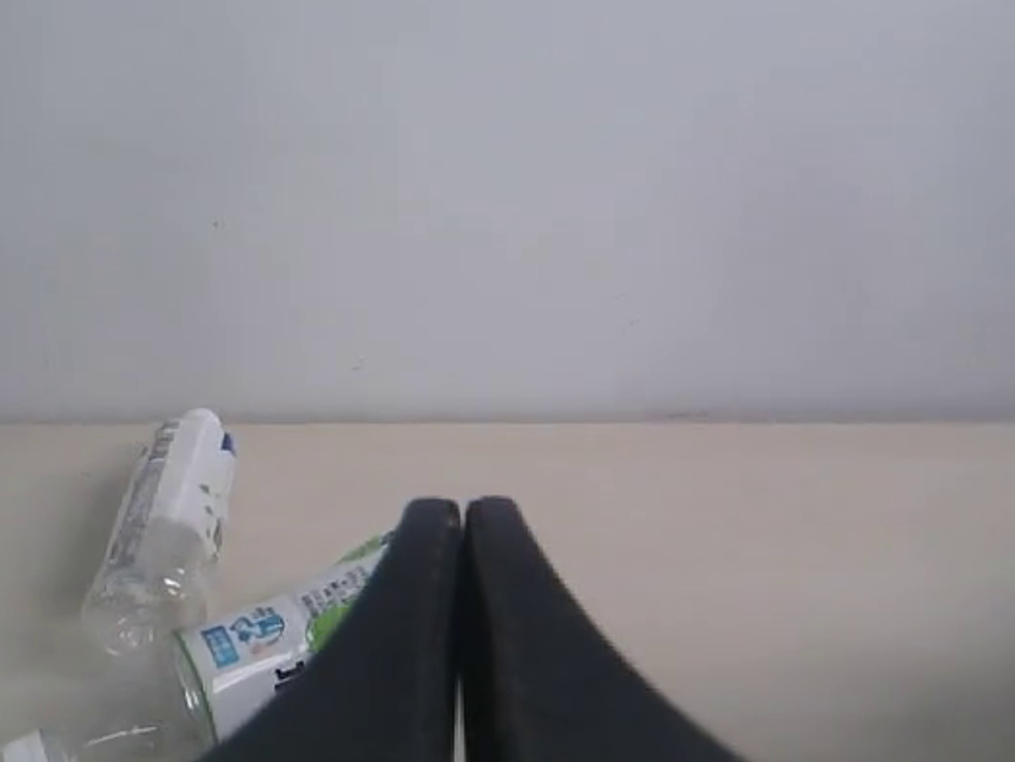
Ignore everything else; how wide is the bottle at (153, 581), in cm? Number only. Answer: 6.1
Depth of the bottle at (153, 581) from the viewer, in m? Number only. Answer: 0.509
